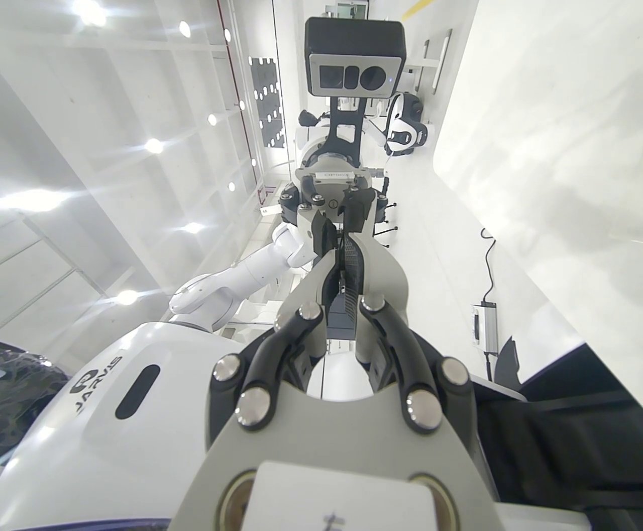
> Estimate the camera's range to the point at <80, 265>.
361 centimeters
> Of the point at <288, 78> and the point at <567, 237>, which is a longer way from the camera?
the point at <288, 78>
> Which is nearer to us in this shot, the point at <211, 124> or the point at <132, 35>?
the point at <132, 35>
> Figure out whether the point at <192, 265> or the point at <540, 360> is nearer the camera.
the point at <540, 360>
